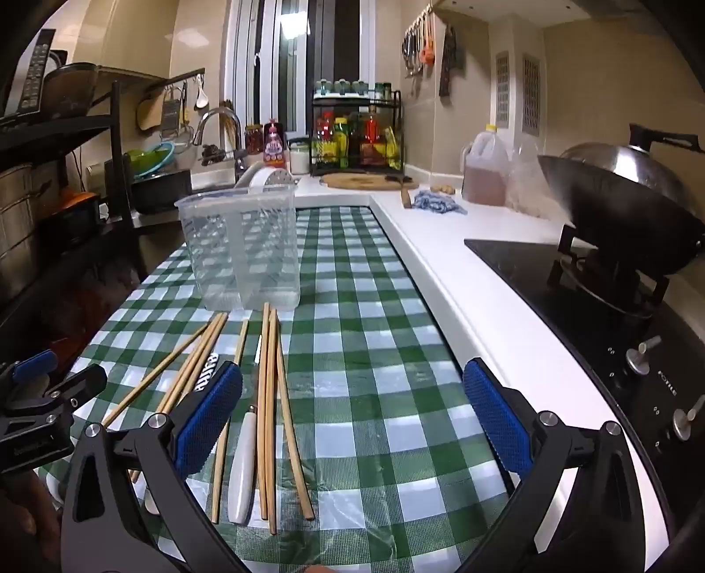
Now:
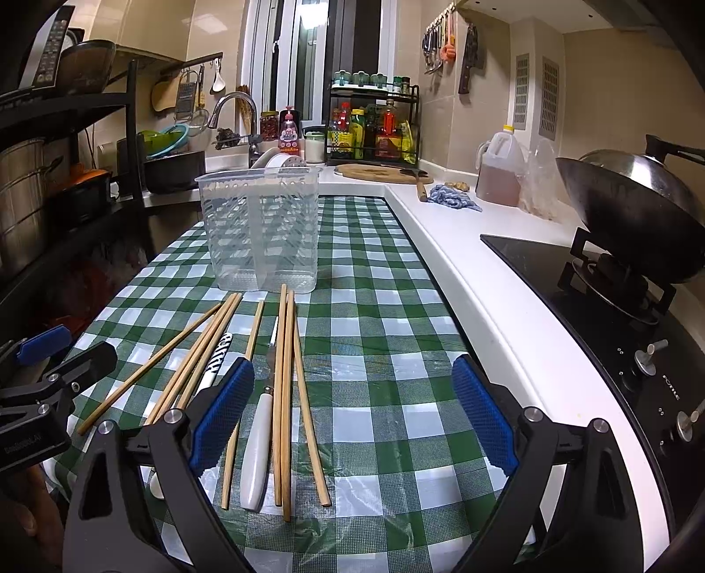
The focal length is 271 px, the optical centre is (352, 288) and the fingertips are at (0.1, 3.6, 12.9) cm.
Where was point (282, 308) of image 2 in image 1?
[265, 326]
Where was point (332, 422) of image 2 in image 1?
[314, 438]
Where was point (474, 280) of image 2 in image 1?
[456, 287]
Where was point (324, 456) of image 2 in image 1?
[308, 471]
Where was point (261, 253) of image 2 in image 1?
[244, 271]
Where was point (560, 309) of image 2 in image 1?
[546, 311]
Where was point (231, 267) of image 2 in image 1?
[216, 287]
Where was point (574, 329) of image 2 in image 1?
[561, 331]
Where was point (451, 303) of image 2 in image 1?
[434, 312]
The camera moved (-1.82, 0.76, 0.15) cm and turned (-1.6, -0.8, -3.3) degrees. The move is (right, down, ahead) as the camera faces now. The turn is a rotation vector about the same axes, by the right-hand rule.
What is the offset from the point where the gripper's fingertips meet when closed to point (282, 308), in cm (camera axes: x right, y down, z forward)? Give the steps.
Same point in image 1: (265, 326)
Lens distortion: too large to triangulate
Estimated depth ≈ 28.3 cm
Right of the camera = (x − centre x) × depth / focal length = (282 − 352) × 28.3 / 271 = -7.3 cm
Down from the camera = (y − centre y) × depth / focal length = (308 − 288) × 28.3 / 271 = 2.1 cm
From the fingertips = (right, down, depth) − fingertips = (-7.3, 2.1, 28.3) − (0.1, 3.6, 12.9) = (-7.4, -1.5, 15.4) cm
Between the fingers? no
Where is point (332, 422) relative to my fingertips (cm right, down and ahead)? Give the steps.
Same point in image 1: (314, 438)
Lens distortion: too large to triangulate
Estimated depth ≈ 19.3 cm
Right of the camera ≈ -1.5 cm
Down from the camera ≈ 10.5 cm
From the fingertips = (right, down, depth) − fingertips = (-1.5, 10.5, 19.3) − (0.1, 3.6, 12.9) = (-1.6, 6.9, 6.4) cm
Between the fingers? no
